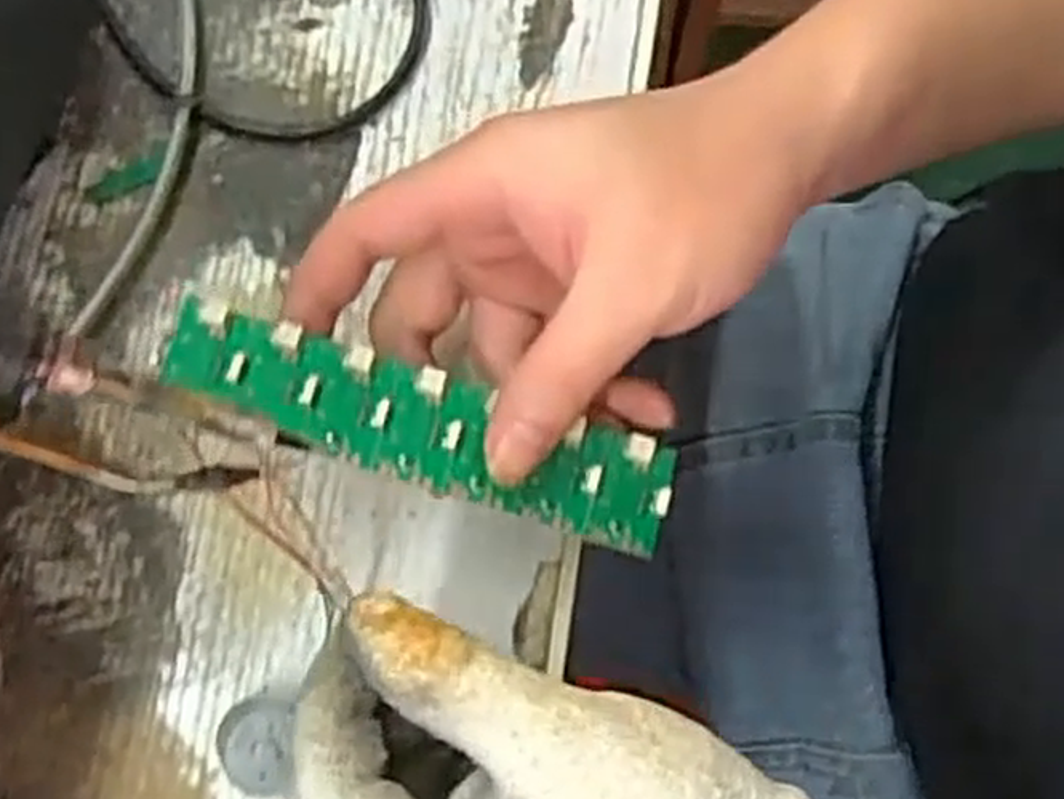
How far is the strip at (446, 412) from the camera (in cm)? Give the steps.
Opposite edges: (163, 340), (669, 507)
True size ≈ 14.1 cm
Size in the image = √((669 - 163)² + (507 - 340)²) = 533 px
Focal length ≈ 1190 px
Distance from the camera = focal length × true size / size in the image = 1190 × 14.1 / 533 = 31.5 cm
